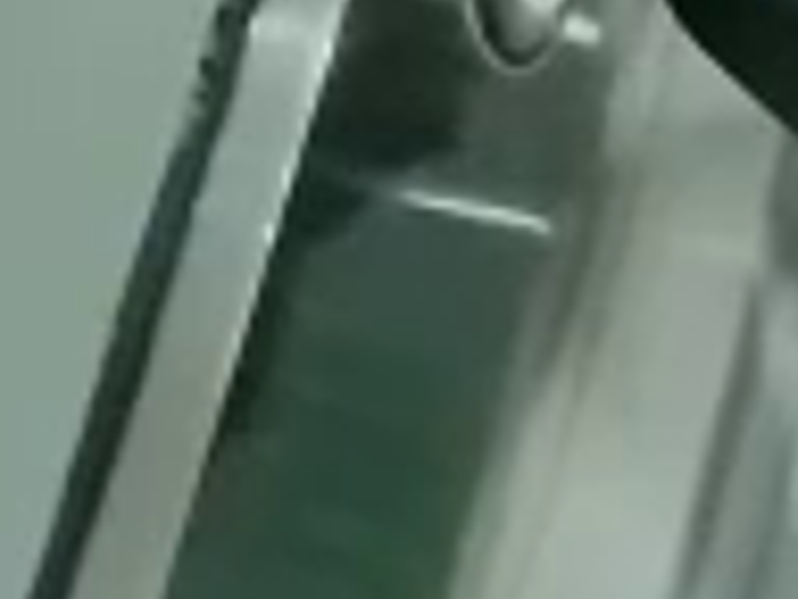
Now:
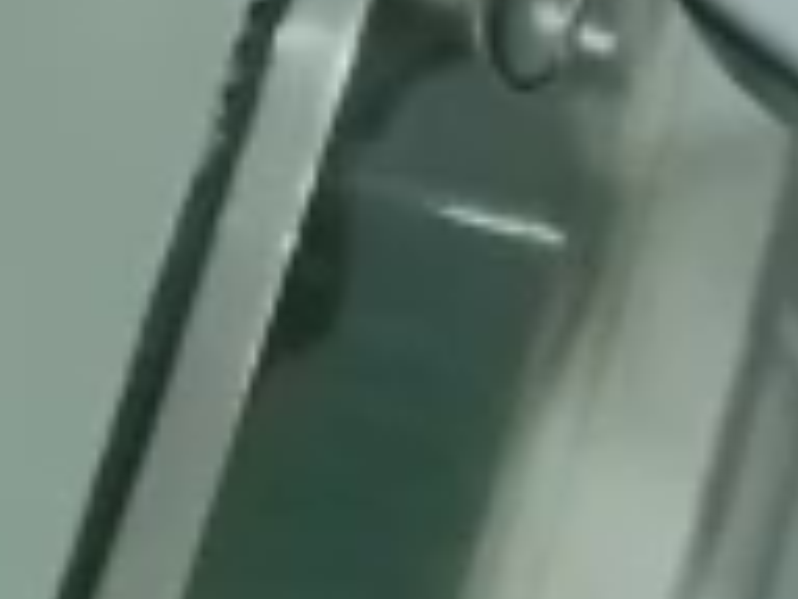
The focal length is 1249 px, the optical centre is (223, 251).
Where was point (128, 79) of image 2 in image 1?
[101, 53]
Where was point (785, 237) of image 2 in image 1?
[776, 228]
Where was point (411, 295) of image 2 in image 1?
[395, 287]
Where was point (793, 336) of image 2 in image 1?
[783, 331]
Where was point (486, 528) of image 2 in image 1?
[473, 523]
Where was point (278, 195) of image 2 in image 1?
[256, 186]
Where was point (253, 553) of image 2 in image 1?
[234, 553]
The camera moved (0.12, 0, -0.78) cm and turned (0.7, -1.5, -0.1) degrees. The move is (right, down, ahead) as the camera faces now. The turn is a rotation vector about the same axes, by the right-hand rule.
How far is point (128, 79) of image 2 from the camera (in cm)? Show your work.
Same point in image 1: (101, 53)
Lens distortion: small
Without the rotation = (101, 53) rotated by (-0.7, 1.5, 0.1) degrees = (134, 69)
Shift in y = 69 - 79 = -10 px
Pixels from centre = 69 - 251 = -182 px
Depth = (focal length · move down - pixels from centre · move ahead) / shift = (1249 · 0 - (-182) · (-0.78)) / (-10) = (0 - 141.96) / (-10) = -141.96 / (-10) = 14.2 cm
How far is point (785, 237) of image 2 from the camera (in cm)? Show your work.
Same point in image 1: (776, 228)
Lens distortion: too large to triangulate
Depth by eye ≈ 19.0 cm
